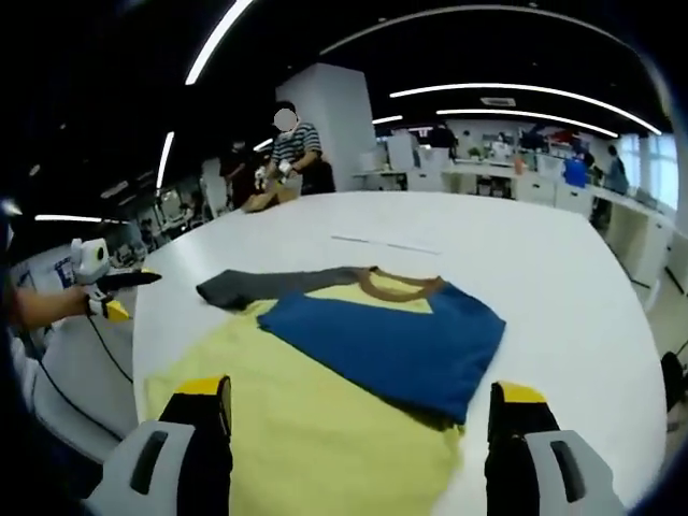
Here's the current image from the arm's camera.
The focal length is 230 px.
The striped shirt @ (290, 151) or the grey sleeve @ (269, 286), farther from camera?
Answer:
the striped shirt
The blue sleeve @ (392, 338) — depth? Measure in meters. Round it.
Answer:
around 0.25 m
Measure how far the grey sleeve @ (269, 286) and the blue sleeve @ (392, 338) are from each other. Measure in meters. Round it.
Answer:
around 0.27 m
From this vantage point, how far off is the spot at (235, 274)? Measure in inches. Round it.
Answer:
around 19 in
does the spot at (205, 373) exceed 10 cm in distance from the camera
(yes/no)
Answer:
yes
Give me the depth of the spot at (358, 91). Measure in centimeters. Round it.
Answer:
around 273 cm
